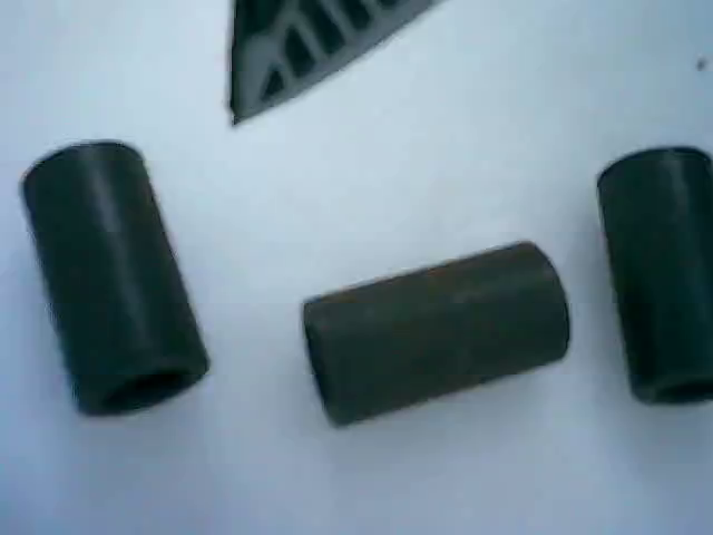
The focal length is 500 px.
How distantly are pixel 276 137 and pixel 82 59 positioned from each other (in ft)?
0.213

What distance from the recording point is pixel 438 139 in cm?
17.8

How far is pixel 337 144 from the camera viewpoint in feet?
0.575

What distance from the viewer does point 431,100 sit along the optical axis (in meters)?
0.175

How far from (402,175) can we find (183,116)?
0.077 metres

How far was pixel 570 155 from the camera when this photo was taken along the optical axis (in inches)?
7.22

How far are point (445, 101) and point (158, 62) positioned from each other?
96mm

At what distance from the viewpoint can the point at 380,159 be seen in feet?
0.584

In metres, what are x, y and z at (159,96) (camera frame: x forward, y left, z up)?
(0.166, 0.068, 0.057)

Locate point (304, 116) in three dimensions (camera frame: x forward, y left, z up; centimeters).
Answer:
(17.2, 2.1, 5.2)

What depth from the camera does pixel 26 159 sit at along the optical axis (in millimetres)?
166

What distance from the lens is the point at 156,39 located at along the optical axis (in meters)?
0.161

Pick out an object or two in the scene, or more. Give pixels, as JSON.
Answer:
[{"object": "sleeves", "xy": [436, 331]}]

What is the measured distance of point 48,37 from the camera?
15.9cm
